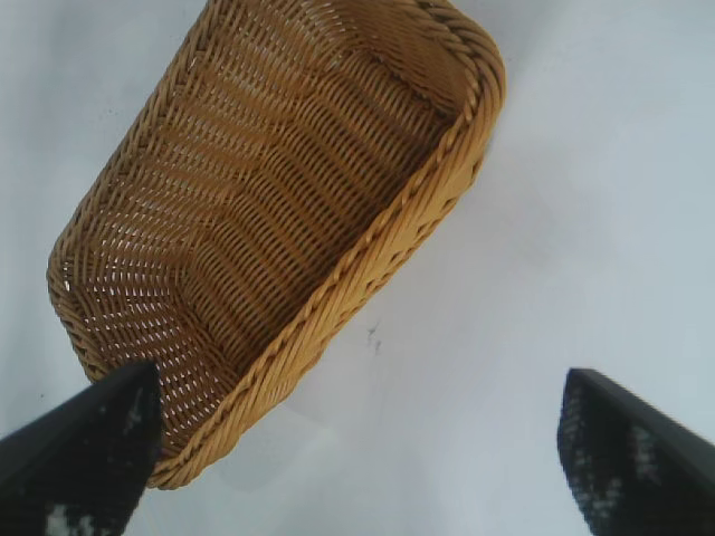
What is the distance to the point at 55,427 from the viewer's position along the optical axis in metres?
0.089

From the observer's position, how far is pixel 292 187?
0.373 m

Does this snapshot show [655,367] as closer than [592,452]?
No

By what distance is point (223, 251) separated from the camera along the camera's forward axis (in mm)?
396

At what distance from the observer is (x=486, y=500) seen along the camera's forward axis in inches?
11.60

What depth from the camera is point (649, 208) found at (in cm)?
26.8

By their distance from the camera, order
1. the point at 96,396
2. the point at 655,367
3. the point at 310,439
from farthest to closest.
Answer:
the point at 310,439
the point at 655,367
the point at 96,396

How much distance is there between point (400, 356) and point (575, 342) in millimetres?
95

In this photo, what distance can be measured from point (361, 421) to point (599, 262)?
15.9cm

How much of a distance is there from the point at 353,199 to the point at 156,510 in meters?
0.269

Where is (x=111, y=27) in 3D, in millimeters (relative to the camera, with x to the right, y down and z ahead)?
(-218, -200, 506)

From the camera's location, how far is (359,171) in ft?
1.140

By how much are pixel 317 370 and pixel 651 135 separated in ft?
0.732

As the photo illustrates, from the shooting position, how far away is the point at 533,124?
0.299 meters

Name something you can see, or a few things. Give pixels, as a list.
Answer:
- basket (440,201)

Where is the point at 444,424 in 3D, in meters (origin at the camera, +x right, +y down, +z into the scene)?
(0.045, 0.092, 0.309)

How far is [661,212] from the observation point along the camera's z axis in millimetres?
265

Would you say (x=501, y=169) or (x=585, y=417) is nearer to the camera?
(x=585, y=417)
